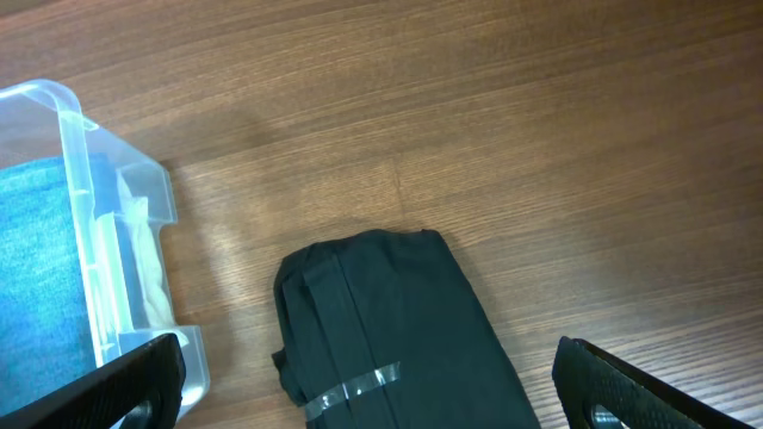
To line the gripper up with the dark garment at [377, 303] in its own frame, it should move 0.1in to the left and 5.0in down.
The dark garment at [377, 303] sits 8.8in from the gripper's fingertips.
